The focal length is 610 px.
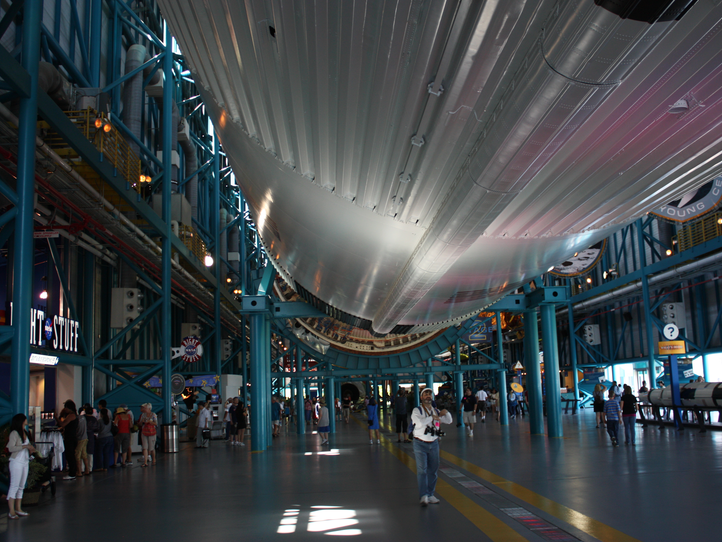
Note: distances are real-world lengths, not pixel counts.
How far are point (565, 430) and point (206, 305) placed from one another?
19.4 meters

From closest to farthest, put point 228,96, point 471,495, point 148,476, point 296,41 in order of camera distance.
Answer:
point 296,41 < point 471,495 < point 228,96 < point 148,476

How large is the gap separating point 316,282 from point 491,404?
25.7 metres

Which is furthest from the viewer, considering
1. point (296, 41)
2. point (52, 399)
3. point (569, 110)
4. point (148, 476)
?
point (52, 399)

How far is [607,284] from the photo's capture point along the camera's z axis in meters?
35.3

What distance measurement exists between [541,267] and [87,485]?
9239 millimetres

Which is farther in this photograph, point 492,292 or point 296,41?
point 492,292

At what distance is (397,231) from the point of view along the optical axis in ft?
31.2

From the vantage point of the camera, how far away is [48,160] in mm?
12320

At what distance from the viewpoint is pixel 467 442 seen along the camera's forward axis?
16.2 m

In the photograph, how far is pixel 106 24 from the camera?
22.7m

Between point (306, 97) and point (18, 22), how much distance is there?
12265 millimetres

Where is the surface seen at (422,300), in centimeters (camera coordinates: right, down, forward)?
(136, 65, 1335)

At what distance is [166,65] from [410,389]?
191ft

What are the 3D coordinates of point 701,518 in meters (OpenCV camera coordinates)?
(3.25, 2.37, 5.76)

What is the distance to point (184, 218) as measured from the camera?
2520 cm

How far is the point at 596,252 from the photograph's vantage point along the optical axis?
24751 millimetres

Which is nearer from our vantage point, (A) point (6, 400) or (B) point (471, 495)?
(B) point (471, 495)

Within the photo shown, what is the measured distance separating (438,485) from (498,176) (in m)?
5.09

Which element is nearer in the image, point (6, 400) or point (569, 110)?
point (569, 110)

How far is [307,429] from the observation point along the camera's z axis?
95.4 feet

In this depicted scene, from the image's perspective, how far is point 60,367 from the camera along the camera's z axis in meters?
18.1

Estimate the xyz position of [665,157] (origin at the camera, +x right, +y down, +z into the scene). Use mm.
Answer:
(3614, -1346, 7151)
